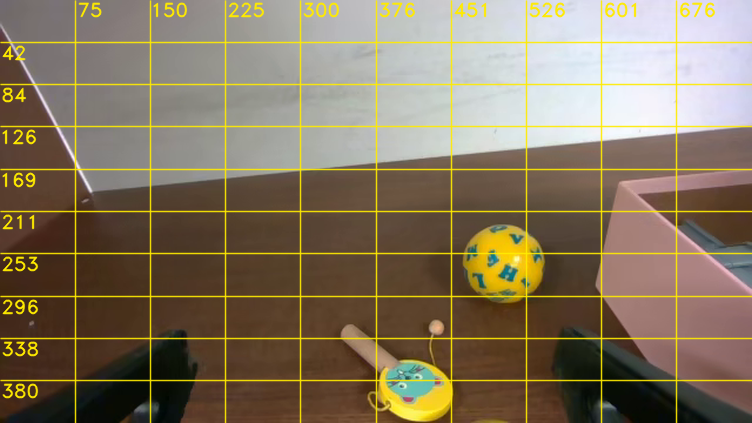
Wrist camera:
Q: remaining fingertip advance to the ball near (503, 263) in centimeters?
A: 19.3
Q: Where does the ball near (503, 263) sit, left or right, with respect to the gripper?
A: right
